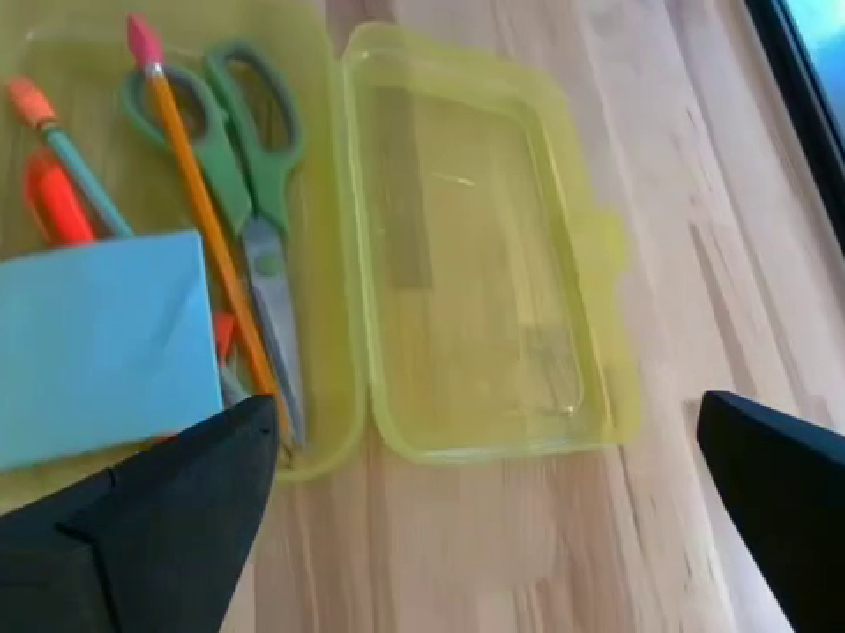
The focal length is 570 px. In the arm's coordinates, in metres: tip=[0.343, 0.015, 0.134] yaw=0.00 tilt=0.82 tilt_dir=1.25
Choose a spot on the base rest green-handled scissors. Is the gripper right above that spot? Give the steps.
Base rest green-handled scissors: at (247, 196)
Going straight down, the gripper lands at: (355, 497)
Offset right in the picture ≈ -0.060 m
Offset up in the picture ≈ 0.124 m
Picture right, in the arm's axes = (cos(yaw), sin(yaw)) = (cos(0.00), sin(0.00)) = (1.000, 0.000)
Picture up, in the arm's axes = (-sin(yaw), cos(yaw)) = (0.000, 1.000)
Move = offset right × picture right + offset up × picture up = -0.060 × (1.000, 0.000) + 0.124 × (0.000, 1.000) = (-0.060, 0.124) m
Goal = tip + move = (0.343, 0.015) + (-0.060, 0.124) = (0.283, 0.139) m
Length of the move = √((-0.060)² + 0.124²) = 0.138 m
Lined up (within 0.02 m)? 0.138 ≥ 0.02, so no
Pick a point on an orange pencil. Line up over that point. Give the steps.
Orange pencil: at (205, 212)
Going straight down, the gripper lands at: (355, 497)
Offset right in the picture ≈ -0.075 m
Offset up in the picture ≈ 0.110 m
Picture right, in the arm's axes = (cos(yaw), sin(yaw)) = (cos(0.00), sin(0.00)) = (1.000, 0.000)
Picture up, in the arm's axes = (-sin(yaw), cos(yaw)) = (0.000, 1.000)
Move = offset right × picture right + offset up × picture up = -0.075 × (1.000, 0.000) + 0.110 × (0.000, 1.000) = (-0.075, 0.110) m
Goal = tip + move = (0.343, 0.015) + (-0.075, 0.110) = (0.268, 0.125) m
Length of the move = √((-0.075)² + 0.110²) = 0.133 m
Lined up before the move (within 0.02 m)? 0.133 ≥ 0.02, so no
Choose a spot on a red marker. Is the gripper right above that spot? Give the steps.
Red marker: at (59, 203)
Going straight down, the gripper lands at: (355, 497)
Offset right in the picture ≈ -0.130 m
Offset up in the picture ≈ 0.106 m
Picture right, in the arm's axes = (cos(yaw), sin(yaw)) = (cos(0.00), sin(0.00)) = (1.000, 0.000)
Picture up, in the arm's axes = (-sin(yaw), cos(yaw)) = (0.000, 1.000)
Move = offset right × picture right + offset up × picture up = -0.130 × (1.000, 0.000) + 0.106 × (0.000, 1.000) = (-0.130, 0.106) m
Goal = tip + move = (0.343, 0.015) + (-0.130, 0.106) = (0.213, 0.121) m
Length of the move = √((-0.130)² + 0.106²) = 0.168 m
Lined up (within 0.02 m)? 0.168 ≥ 0.02, so no
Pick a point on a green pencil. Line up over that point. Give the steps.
Green pencil: at (76, 168)
Going straight down, the gripper lands at: (355, 497)
Offset right in the picture ≈ -0.128 m
Offset up in the picture ≈ 0.123 m
Picture right, in the arm's axes = (cos(yaw), sin(yaw)) = (cos(0.00), sin(0.00)) = (1.000, 0.000)
Picture up, in the arm's axes = (-sin(yaw), cos(yaw)) = (0.000, 1.000)
Move = offset right × picture right + offset up × picture up = -0.128 × (1.000, 0.000) + 0.123 × (0.000, 1.000) = (-0.128, 0.123) m
Goal = tip + move = (0.343, 0.015) + (-0.128, 0.123) = (0.215, 0.138) m
Length of the move = √((-0.128)² + 0.123²) = 0.178 m
Lined up before the move (within 0.02 m)? 0.178 ≥ 0.02, so no
